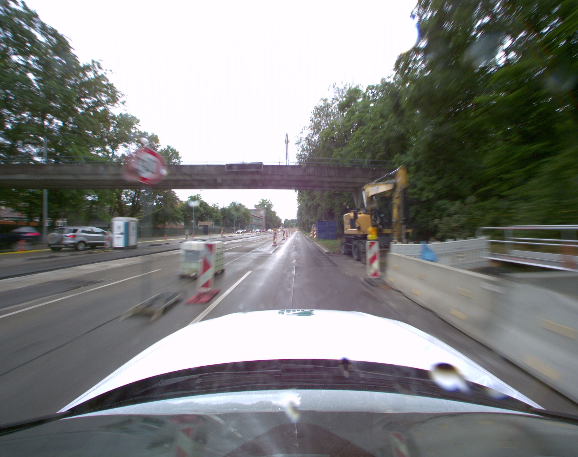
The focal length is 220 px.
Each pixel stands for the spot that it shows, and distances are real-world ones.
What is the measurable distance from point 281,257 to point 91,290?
7861 millimetres

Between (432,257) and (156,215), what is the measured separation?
44.0 metres

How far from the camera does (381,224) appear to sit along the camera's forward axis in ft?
37.0

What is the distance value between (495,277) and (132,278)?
8.80 metres

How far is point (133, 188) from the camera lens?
17.8m

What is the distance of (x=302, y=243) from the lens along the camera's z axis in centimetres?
2314

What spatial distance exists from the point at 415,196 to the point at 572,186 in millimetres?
5915

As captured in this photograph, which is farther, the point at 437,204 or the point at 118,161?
the point at 437,204

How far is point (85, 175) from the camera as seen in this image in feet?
48.0

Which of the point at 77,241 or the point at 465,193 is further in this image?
the point at 77,241

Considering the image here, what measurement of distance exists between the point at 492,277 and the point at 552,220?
6.79 meters

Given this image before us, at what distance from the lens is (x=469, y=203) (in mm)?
10443

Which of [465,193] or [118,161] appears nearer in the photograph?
[118,161]

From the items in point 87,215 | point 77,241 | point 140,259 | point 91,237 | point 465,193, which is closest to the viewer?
point 140,259

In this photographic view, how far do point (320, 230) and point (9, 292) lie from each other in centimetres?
2404

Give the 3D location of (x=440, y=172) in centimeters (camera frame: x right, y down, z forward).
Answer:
(877, -319, 1282)

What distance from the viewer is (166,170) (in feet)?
12.6

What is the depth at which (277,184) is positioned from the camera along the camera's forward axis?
1614cm

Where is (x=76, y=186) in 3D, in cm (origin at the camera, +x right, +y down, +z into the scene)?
(-1676, -307, 1673)

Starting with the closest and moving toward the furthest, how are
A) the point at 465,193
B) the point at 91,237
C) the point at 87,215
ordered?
1. the point at 465,193
2. the point at 91,237
3. the point at 87,215

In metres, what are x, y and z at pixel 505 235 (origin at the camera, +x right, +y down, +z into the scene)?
(8.27, 0.31, 8.43)

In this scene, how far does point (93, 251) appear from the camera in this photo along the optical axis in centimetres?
1465

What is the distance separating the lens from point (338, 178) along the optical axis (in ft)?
48.2
